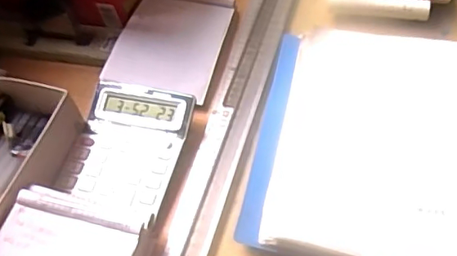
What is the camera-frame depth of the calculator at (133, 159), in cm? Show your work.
Opposite edges: (147, 86), (102, 209)
Physical size across the view: about 15.5 cm
Size in pixels = sqrt((147 - 102)^2 + (209 - 86)^2) = 131 px
Focal length: about 510 px
Distance = focal length * physical size / size in pixels = 510 * 15.5 / 131 = 60.3 cm
